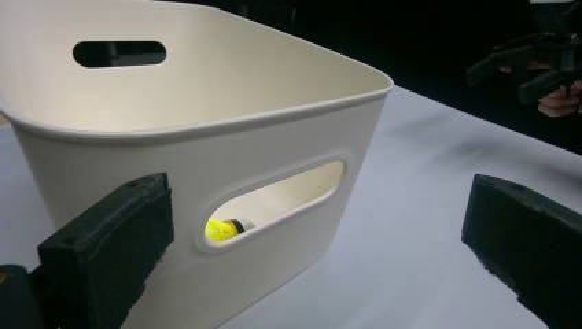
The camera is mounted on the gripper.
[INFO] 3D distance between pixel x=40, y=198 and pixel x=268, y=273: 217 mm
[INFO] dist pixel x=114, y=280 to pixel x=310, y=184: 201 mm
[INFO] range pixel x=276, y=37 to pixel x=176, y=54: 133 mm
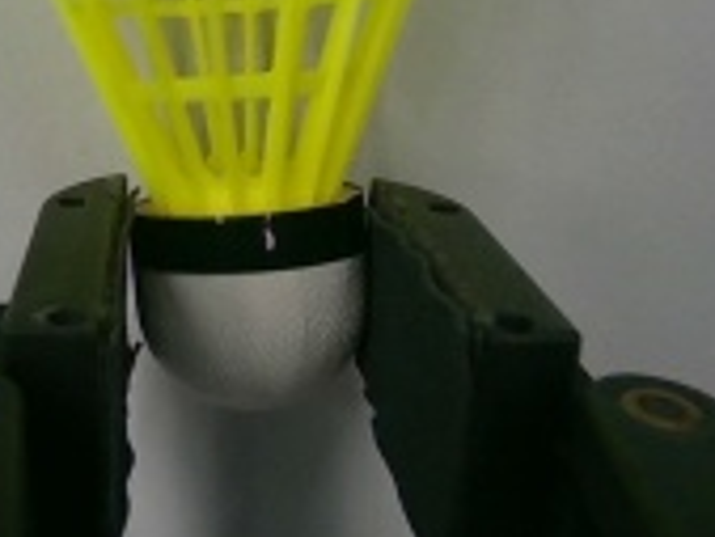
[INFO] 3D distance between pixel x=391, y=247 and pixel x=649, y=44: 61 mm
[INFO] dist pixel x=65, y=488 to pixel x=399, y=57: 77 mm
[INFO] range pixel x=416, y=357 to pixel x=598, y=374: 51 mm
